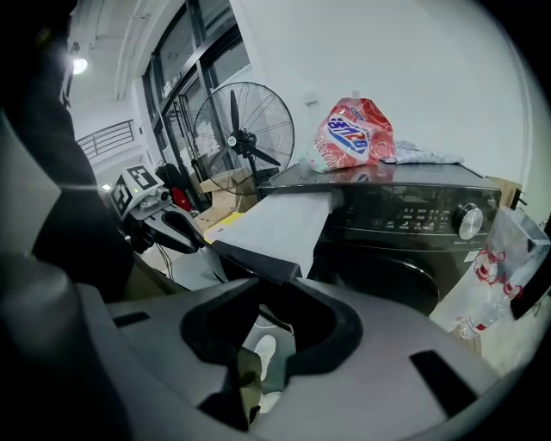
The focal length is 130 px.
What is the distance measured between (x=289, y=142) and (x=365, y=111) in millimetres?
567

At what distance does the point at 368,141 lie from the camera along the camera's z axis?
0.817 feet

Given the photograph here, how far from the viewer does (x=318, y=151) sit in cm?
29.3

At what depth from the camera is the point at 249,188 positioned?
52.34 inches

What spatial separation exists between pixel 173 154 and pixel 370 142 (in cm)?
351.7

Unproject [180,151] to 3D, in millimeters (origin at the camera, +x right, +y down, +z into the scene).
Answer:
(-2028, -1422, 2202)

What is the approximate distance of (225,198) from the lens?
1334 mm

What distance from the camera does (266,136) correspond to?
0.787 metres

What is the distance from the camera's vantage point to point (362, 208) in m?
0.211

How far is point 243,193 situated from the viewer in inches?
50.51

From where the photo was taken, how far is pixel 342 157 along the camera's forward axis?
268 mm

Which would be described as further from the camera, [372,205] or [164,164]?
[164,164]

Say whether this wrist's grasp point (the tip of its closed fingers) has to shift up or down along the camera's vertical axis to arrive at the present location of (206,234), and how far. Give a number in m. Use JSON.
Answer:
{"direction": "down", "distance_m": 0.055}

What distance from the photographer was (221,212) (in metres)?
1.249

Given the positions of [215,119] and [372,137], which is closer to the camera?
[372,137]

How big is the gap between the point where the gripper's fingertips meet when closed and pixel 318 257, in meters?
0.233

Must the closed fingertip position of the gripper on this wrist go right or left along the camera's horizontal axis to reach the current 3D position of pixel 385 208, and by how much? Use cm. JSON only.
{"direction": "right", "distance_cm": 19.6}

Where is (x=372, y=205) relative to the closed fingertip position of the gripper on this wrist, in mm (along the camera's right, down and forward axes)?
(177, -75, 90)

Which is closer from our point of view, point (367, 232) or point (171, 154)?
point (367, 232)

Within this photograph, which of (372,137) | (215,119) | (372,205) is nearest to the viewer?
(372,205)

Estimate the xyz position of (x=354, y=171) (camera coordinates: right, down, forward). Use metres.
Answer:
(0.172, -0.101, 0.250)

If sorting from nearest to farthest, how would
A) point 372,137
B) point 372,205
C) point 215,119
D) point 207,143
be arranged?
point 372,205
point 372,137
point 215,119
point 207,143

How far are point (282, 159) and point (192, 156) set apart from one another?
7.106 feet

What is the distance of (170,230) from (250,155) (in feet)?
2.656

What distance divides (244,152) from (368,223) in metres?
0.844

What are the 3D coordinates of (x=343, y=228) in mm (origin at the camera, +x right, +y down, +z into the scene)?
(146, 23, 258)

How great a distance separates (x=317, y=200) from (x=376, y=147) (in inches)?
8.87
